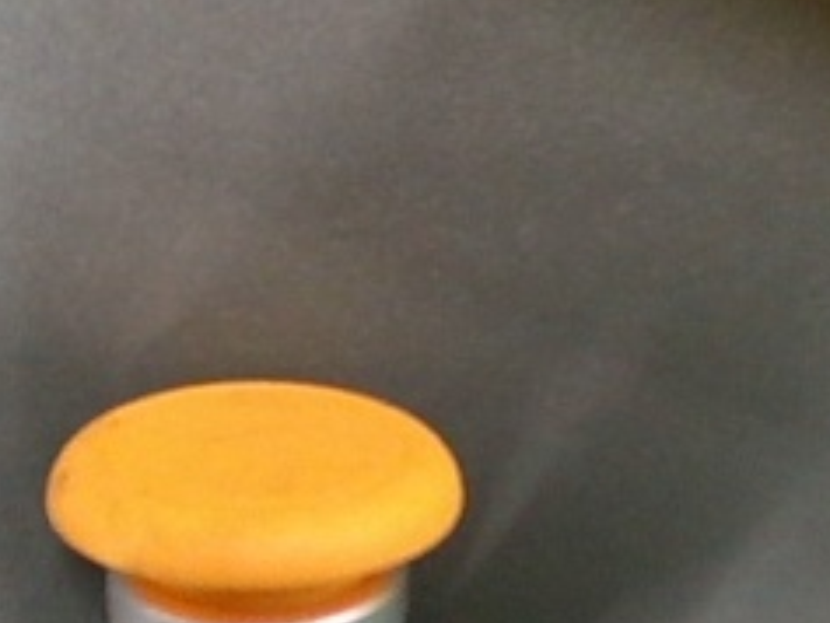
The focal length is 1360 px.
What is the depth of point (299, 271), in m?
0.143
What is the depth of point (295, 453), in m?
0.130
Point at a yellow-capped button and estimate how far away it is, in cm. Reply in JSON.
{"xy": [250, 502], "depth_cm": 12.2}
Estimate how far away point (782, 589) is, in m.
0.162
